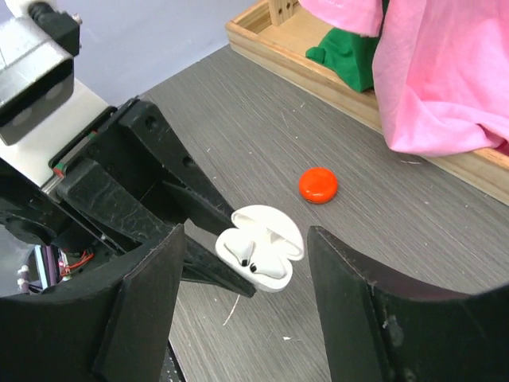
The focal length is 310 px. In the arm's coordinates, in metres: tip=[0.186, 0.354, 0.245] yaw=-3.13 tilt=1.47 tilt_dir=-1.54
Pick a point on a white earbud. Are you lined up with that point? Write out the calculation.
White earbud: pixel (239, 244)
Where the gripper would land if lowered vertically: (259, 260)
Error right in the picture ~ -0.009 m
Error up in the picture ~ 0.008 m
Picture right, in the arm's axes = (cos(yaw), sin(yaw)) = (cos(-3.13), sin(-3.13)) = (-1.000, -0.012)
Picture up, in the arm's axes = (-sin(yaw), cos(yaw)) = (0.012, -1.000)
Move = error right * picture right + error up * picture up = -0.009 * (-1.000, -0.012) + 0.008 * (0.012, -1.000) = (0.009, -0.008) m
Goal = tip + move = (0.186, 0.354) + (0.009, -0.008) = (0.195, 0.346) m
Length of the move = sqrt(0.009**2 + (-0.008)**2) = 0.012 m
Lined up (within 0.02 m)? 0.012 < 0.02, so yes
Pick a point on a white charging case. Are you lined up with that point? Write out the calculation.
White charging case: pixel (274, 234)
Where the gripper would land if lowered vertically: (259, 260)
Error right in the picture ~ 0.011 m
Error up in the picture ~ 0.011 m
Picture right, in the arm's axes = (cos(yaw), sin(yaw)) = (cos(-3.13), sin(-3.13)) = (-1.000, -0.012)
Picture up, in the arm's axes = (-sin(yaw), cos(yaw)) = (0.012, -1.000)
Move = error right * picture right + error up * picture up = 0.011 * (-1.000, -0.012) + 0.011 * (0.012, -1.000) = (-0.011, -0.011) m
Goal = tip + move = (0.186, 0.354) + (-0.011, -0.011) = (0.175, 0.343) m
Length of the move = sqrt((-0.011)**2 + (-0.011)**2) = 0.016 m
Lined up (within 0.02 m)? 0.016 < 0.02, so yes
